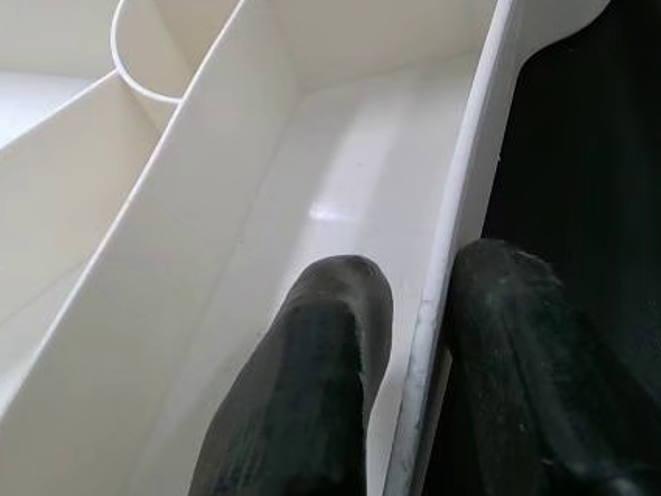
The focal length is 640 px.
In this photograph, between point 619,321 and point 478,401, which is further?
point 619,321

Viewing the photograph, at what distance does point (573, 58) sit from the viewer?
0.181 metres

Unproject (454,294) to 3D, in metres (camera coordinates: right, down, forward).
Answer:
(0.017, 0.006, 0.085)

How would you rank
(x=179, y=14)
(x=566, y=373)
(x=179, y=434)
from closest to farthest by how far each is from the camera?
1. (x=566, y=373)
2. (x=179, y=434)
3. (x=179, y=14)

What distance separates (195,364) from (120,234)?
0.036 metres

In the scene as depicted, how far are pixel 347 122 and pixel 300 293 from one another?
0.105 metres

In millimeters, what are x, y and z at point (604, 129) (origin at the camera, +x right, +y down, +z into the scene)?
(73, -31, 162)

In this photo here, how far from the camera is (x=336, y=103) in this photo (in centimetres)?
18.2

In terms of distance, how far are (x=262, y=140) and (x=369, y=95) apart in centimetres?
3.4

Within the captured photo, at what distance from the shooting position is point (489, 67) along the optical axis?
0.349ft

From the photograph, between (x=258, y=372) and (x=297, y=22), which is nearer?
(x=258, y=372)

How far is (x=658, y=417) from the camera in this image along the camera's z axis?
0.193ft

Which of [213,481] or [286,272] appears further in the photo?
[286,272]

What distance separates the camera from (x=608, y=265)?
0.462ft

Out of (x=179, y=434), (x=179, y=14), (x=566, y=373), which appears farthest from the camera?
(x=179, y=14)

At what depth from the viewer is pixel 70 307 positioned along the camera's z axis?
0.373ft

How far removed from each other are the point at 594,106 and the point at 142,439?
0.462ft

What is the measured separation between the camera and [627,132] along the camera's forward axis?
0.520ft

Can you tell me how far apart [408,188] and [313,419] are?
0.101 metres

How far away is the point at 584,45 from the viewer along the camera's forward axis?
181 mm

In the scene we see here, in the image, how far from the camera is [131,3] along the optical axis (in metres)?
0.170

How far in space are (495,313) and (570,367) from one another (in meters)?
0.013

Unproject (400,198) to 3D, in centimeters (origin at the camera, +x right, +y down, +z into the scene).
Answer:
(1.7, -1.2, 15.4)
